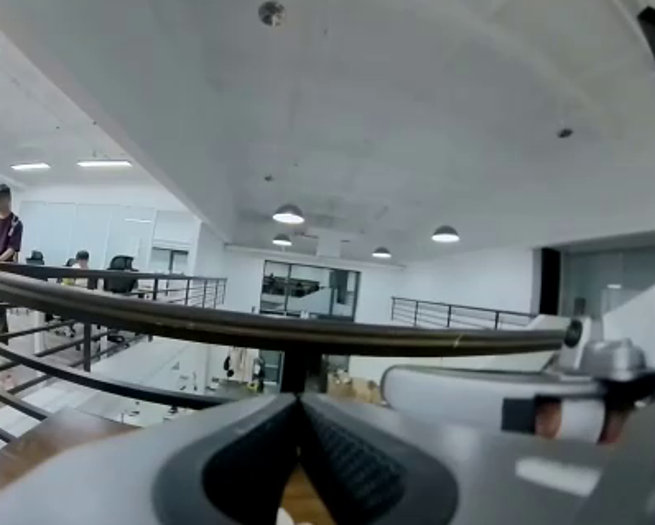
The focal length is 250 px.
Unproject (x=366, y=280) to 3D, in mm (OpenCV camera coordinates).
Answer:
(1081, 500, 6927)

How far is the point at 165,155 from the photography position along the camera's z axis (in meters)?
2.125

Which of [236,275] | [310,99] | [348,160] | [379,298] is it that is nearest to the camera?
[310,99]

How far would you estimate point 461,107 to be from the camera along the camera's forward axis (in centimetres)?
276.4

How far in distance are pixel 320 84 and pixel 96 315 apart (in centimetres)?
320.4

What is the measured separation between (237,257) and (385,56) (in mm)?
5327

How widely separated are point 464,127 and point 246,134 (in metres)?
3.134

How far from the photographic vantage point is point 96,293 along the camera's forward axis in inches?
16.79

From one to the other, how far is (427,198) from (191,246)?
459.8 centimetres

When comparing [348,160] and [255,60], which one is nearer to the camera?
[255,60]

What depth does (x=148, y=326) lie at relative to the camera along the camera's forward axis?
0.448m

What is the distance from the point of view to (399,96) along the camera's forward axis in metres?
2.738

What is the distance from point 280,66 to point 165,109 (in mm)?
1368

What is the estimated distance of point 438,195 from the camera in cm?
461.7

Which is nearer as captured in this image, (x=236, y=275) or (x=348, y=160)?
(x=348, y=160)

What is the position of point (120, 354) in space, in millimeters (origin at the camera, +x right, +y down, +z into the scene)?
(-2039, 933, 1869)

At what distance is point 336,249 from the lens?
6046 millimetres

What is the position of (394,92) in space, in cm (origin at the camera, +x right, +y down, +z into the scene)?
(86.1, -204.9, 270.8)

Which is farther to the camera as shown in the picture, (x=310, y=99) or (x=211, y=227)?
(x=211, y=227)

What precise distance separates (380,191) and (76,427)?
497.2cm

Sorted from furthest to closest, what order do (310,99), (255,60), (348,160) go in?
(348,160) > (310,99) > (255,60)

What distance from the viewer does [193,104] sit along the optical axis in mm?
2291

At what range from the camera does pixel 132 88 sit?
1323 millimetres
